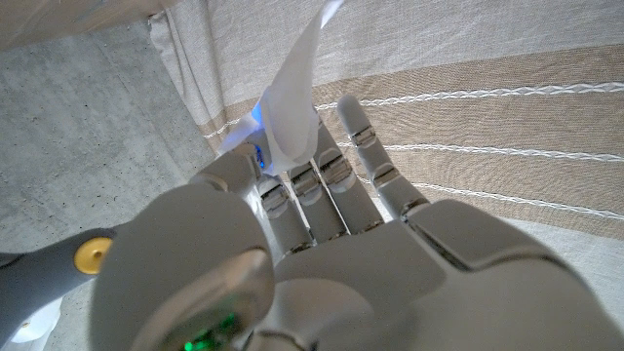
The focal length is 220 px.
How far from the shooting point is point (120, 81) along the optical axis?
70.0cm

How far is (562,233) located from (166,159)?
3.848 feet

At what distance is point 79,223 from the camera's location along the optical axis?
0.662 meters

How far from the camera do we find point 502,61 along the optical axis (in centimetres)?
35.7

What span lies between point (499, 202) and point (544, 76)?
0.250m

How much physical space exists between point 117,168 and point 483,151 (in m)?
1.035

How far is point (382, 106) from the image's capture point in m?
0.495

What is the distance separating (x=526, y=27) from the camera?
1.063 feet

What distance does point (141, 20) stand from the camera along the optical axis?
2.319 ft

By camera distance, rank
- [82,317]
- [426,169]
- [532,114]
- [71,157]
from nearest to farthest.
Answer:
[532,114] → [426,169] → [71,157] → [82,317]

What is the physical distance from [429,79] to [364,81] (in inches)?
5.12

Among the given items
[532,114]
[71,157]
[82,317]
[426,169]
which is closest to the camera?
[532,114]

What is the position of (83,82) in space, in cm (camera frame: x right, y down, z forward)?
(-65.1, -26.3, 63.1)

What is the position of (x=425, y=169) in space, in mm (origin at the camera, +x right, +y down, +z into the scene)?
(289, -26, 530)

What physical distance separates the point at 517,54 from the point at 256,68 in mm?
554

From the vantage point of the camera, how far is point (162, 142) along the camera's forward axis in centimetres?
83.2

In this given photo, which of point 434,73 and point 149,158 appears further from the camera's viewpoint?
point 149,158

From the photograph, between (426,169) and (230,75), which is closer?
(426,169)

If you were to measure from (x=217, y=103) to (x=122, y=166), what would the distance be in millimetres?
373

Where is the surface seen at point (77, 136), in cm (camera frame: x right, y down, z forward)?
(-67.3, -11.8, 63.6)

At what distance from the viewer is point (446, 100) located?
42.8cm

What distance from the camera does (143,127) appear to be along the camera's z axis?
0.773 m

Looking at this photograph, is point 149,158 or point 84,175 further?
point 149,158
